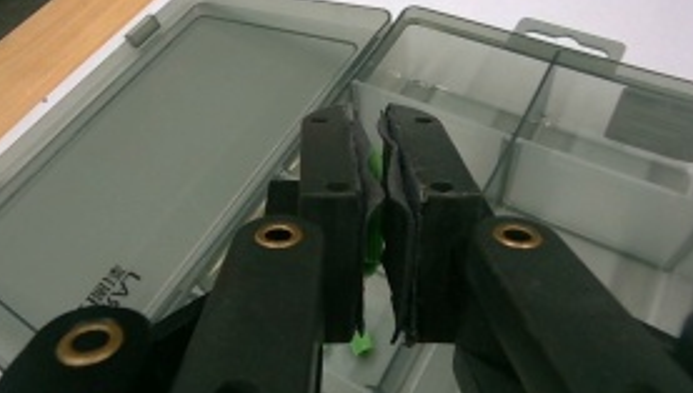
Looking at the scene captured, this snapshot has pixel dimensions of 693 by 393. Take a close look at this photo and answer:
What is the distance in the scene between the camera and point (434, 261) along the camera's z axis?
0.280 ft

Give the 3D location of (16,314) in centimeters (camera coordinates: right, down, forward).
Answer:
(-13.0, 4.6, 21.0)

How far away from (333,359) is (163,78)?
0.172 meters

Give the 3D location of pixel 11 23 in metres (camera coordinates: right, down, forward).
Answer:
(-0.938, -0.483, 1.464)

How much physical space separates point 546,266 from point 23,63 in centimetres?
35.9

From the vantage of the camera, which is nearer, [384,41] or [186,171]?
[384,41]

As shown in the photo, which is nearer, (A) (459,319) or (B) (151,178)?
(A) (459,319)

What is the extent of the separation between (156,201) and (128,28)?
0.449 ft

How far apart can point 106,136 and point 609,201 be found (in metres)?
0.220

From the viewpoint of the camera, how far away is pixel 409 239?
8.6cm

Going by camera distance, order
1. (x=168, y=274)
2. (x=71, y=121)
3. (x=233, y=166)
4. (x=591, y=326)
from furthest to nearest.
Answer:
1. (x=71, y=121)
2. (x=233, y=166)
3. (x=168, y=274)
4. (x=591, y=326)

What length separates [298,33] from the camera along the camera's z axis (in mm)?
281

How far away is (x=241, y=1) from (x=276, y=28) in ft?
0.109

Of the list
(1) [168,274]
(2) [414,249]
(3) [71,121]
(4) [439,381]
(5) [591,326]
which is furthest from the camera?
(3) [71,121]

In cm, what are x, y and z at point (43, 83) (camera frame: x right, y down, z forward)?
(-18.4, -6.8, 32.1)

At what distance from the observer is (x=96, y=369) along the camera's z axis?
57 millimetres

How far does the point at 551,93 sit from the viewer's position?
0.224 meters

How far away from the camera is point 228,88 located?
10.55 inches

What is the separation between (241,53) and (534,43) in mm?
147

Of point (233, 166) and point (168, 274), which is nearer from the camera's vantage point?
point (168, 274)

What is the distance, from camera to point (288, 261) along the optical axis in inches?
2.81

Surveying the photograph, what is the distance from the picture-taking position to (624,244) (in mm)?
199

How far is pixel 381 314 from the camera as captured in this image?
19.8 cm
